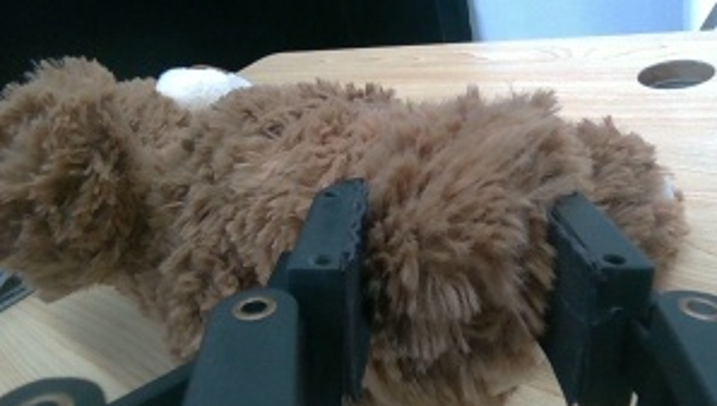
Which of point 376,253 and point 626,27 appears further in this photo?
point 626,27

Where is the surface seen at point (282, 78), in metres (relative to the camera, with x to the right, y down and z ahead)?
(-0.090, -0.152, 0.640)

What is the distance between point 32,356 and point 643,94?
415 mm

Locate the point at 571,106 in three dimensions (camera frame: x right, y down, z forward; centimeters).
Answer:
(15.3, -6.9, 36.2)

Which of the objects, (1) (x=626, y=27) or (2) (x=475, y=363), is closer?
(2) (x=475, y=363)

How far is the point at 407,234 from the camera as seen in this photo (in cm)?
9.0

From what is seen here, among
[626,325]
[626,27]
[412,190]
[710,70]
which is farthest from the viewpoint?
[626,27]

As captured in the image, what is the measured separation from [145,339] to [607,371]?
268mm

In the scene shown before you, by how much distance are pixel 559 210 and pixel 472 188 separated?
0.015 m

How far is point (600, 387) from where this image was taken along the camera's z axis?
0.253 ft

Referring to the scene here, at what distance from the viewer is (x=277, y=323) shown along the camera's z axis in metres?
0.067

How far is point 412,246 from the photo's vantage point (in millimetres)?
89

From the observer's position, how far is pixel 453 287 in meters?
0.087

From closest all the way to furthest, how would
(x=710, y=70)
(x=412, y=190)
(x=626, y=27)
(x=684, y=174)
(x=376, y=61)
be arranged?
(x=412, y=190) < (x=684, y=174) < (x=710, y=70) < (x=376, y=61) < (x=626, y=27)

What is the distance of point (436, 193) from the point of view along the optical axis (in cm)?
9.3

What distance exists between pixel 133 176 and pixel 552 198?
150 millimetres

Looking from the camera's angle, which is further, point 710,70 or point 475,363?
point 710,70

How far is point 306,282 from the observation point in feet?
0.242

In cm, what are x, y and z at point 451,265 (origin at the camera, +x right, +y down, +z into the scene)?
(1.6, 1.1, 8.8)

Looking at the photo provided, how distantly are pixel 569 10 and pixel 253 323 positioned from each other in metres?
1.799

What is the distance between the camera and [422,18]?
1.637 meters

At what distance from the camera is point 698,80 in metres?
0.340

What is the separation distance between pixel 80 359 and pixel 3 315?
10.6 cm
